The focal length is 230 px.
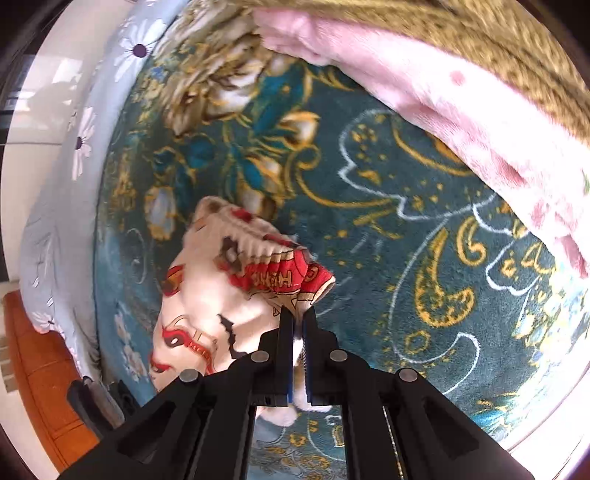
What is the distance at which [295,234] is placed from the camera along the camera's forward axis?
0.447ft

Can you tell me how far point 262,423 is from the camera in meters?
0.172

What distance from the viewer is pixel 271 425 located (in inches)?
6.62

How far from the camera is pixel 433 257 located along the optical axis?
0.103 meters

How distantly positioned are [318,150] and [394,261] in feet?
0.250

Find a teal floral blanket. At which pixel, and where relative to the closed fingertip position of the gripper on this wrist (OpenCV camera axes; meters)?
[369,185], offset (0.039, -0.073, -0.016)

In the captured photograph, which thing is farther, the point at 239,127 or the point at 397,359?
the point at 239,127

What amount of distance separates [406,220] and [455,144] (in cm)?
5.2

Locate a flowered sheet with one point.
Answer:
(63,207)

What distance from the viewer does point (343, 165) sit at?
0.118m

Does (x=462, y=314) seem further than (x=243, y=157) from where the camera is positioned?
No

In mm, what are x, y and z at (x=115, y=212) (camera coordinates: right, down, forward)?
(-270, -63, 260)

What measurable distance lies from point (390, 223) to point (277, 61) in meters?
0.145

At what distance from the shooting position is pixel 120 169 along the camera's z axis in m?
0.244

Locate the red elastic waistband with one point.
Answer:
(280, 275)

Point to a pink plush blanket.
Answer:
[461,122]

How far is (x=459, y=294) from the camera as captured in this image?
0.098 metres

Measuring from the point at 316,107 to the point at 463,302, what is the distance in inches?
5.62

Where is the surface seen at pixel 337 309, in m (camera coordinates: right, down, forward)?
(0.025, 0.033, 0.130)

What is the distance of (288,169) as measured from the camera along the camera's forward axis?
133 millimetres

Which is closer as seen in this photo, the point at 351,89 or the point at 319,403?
the point at 319,403

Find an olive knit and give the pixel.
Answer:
(479,41)
